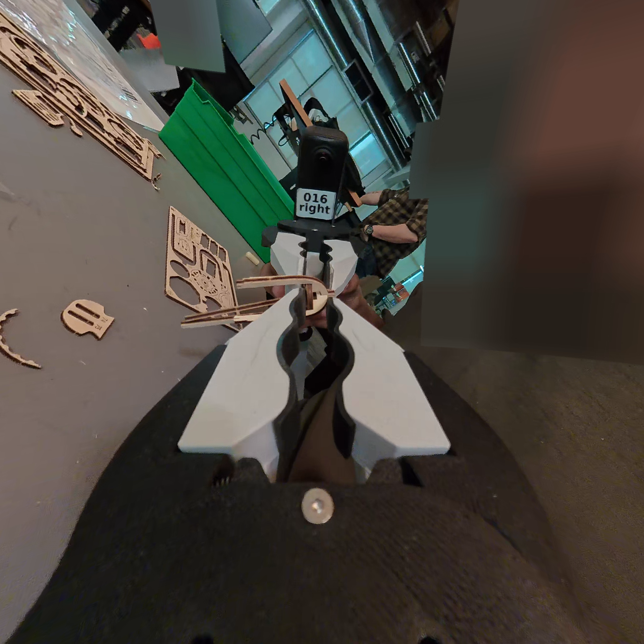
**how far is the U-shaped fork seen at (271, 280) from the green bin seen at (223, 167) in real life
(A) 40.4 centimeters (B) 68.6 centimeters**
A

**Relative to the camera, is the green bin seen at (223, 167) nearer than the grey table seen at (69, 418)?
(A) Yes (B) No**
B

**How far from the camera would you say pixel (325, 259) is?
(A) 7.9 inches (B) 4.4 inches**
A

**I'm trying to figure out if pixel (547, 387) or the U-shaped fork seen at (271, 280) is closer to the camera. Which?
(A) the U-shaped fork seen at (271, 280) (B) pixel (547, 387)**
A

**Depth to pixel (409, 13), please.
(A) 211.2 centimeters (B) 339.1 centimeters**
B

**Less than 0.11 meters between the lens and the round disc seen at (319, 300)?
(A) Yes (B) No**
B

